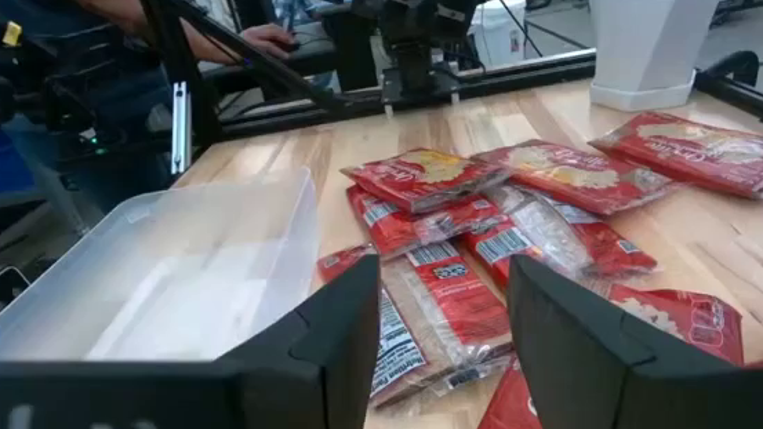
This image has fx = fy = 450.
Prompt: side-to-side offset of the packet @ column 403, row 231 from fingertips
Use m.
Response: Close to 0.009m to the left.

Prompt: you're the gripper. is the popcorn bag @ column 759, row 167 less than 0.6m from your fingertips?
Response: yes

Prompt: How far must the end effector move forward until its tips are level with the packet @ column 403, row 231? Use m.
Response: I'd say 0.240m.

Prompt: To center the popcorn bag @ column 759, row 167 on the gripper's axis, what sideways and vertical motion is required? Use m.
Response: Shift 0.295m to the right and 0.053m down.

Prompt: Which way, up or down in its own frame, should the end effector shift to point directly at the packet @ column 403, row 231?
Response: You'd move down.

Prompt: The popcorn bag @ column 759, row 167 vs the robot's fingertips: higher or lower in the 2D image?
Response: In the 2D image, the popcorn bag @ column 759, row 167 appears higher than the robot's fingertips.

